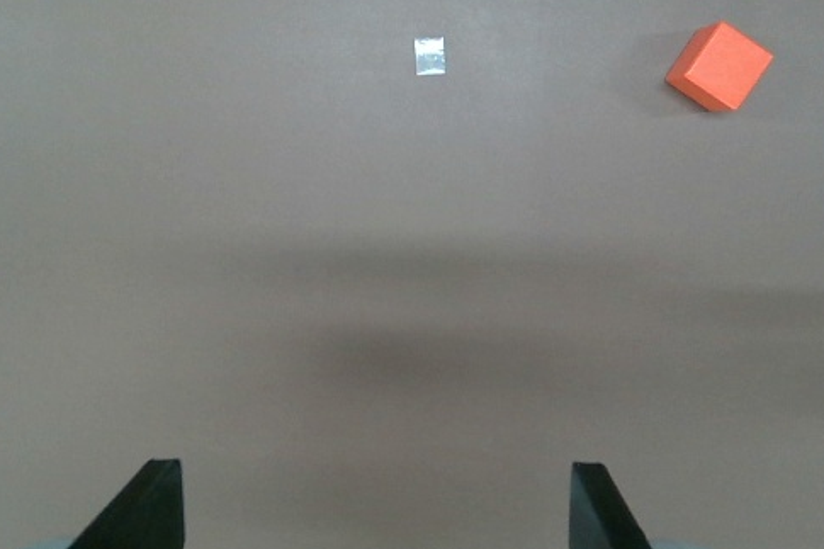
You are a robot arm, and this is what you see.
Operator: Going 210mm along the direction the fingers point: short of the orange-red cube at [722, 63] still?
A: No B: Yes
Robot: B: Yes
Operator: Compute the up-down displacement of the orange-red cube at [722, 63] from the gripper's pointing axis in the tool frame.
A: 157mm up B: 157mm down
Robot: A: 157mm up
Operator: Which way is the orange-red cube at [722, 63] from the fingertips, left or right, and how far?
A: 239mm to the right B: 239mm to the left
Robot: A: 239mm to the right
